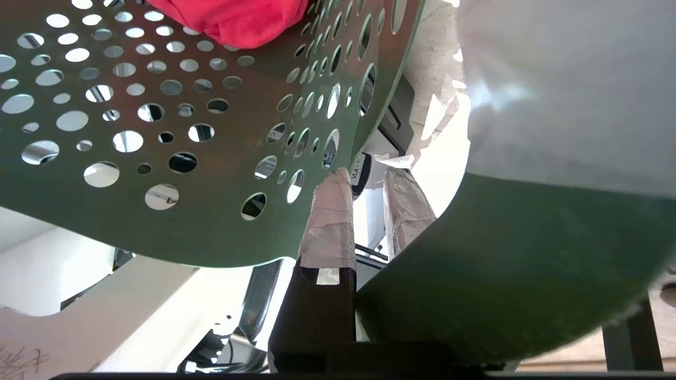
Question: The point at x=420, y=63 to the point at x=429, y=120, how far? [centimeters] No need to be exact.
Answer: 15 centimeters

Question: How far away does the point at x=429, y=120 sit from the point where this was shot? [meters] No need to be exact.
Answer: 0.73 meters

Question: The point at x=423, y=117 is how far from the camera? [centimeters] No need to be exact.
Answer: 72 centimeters

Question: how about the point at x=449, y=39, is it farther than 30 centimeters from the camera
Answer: yep

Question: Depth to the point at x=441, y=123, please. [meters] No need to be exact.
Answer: 0.73 meters

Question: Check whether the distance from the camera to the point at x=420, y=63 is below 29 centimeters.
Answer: nope

